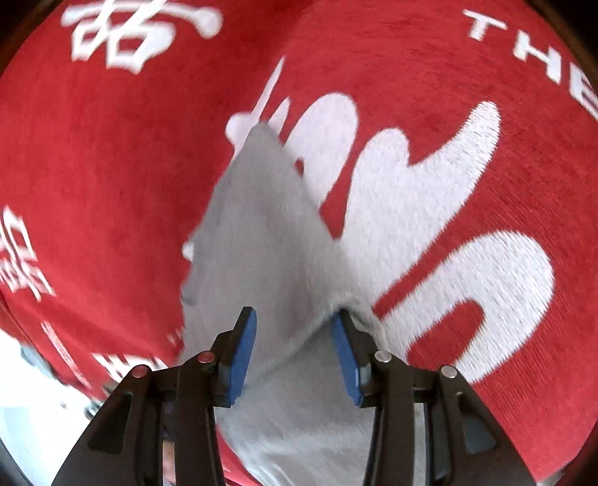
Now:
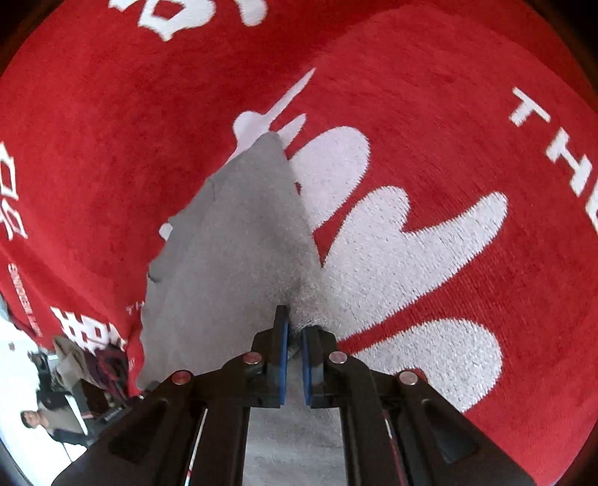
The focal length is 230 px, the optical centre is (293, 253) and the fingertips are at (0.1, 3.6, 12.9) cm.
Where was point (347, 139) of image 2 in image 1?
[332, 104]
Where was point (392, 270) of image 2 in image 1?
[412, 206]
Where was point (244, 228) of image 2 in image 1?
[258, 224]
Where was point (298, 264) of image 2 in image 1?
[317, 236]
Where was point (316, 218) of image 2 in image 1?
[325, 183]
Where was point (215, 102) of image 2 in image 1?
[202, 114]
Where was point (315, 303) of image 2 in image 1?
[344, 267]
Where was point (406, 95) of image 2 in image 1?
[373, 49]
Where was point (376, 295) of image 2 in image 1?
[404, 235]
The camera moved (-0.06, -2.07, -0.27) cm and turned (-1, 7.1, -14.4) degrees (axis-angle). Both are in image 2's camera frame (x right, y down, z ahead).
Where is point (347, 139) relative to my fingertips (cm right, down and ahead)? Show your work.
Same point in image 1: (332, 104)
Lens distortion: too large to triangulate
Depth by eye ≈ 13.8 cm
Right of the camera ≈ 3.7 cm
Down from the camera ≈ -7.7 cm
Offset = (right, down, depth) − fingertips = (3.7, -7.7, 13.8) − (0.1, 3.6, 12.9) = (3.6, -11.3, 0.9) cm
Between the fingers? no
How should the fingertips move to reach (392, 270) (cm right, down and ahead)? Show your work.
Same point in image 1: (412, 206)
Lens distortion: too large to triangulate
Depth by eye ≈ 11.2 cm
Right of the camera ≈ 5.2 cm
Down from the camera ≈ 0.9 cm
Offset = (right, down, depth) − fingertips = (5.2, 0.9, 11.2) − (0.1, 3.6, 12.9) = (5.1, -2.7, -1.7) cm
Between the fingers? no
